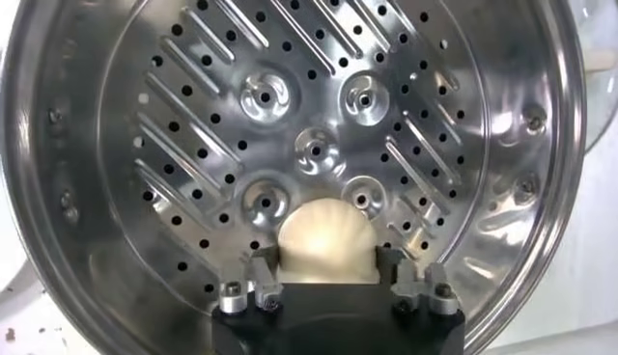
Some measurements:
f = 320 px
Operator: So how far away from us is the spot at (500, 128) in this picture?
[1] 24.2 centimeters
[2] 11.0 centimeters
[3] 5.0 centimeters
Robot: [1] 24.2 centimeters
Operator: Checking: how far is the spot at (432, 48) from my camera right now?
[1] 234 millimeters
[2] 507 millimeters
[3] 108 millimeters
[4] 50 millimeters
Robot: [1] 234 millimeters
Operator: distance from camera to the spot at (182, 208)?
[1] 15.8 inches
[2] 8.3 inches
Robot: [2] 8.3 inches
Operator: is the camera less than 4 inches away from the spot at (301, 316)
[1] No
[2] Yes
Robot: [1] No
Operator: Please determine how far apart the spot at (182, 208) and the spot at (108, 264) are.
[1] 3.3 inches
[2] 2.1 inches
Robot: [2] 2.1 inches
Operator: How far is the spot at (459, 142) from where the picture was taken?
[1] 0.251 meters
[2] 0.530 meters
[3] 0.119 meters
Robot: [1] 0.251 meters
